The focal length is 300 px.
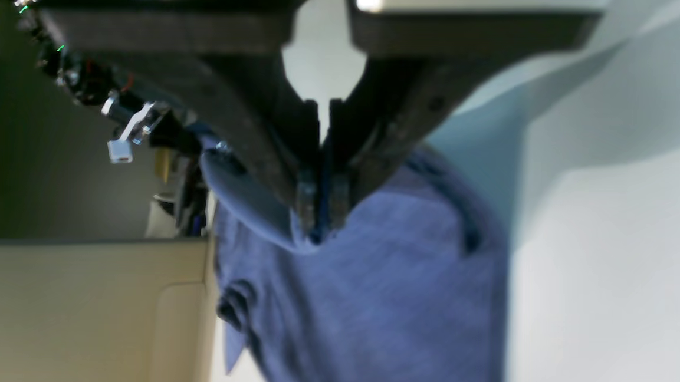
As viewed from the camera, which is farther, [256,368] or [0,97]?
[0,97]

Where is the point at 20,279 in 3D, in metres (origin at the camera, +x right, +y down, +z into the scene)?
(-0.609, 0.169, 0.575)

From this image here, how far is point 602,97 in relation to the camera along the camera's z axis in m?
0.14

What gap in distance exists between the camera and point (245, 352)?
46.5 cm

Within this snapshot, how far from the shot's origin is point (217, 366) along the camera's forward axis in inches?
22.92

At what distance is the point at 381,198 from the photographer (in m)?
0.24

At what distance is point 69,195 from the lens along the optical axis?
275.0 cm

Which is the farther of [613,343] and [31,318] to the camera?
[31,318]

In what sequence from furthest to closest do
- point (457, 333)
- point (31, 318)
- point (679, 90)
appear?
point (31, 318) > point (457, 333) > point (679, 90)

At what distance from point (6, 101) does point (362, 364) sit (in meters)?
3.75

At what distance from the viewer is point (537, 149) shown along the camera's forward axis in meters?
0.16

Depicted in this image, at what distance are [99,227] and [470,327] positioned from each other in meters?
3.56

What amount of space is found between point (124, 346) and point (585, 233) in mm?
833

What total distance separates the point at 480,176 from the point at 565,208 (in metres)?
0.04

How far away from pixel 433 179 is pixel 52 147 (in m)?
3.61

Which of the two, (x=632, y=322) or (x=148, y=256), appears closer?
(x=632, y=322)

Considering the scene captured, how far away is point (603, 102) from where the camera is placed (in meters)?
0.14

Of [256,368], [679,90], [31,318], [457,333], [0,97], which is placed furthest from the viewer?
[0,97]

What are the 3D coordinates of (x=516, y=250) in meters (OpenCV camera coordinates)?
(0.087, 0.030, 0.160)

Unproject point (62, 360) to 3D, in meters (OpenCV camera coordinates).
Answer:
(-0.548, 0.335, 0.604)

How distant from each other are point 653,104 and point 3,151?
151.21 inches

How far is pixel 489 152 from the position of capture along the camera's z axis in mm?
173

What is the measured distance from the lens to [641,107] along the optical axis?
12.7 cm
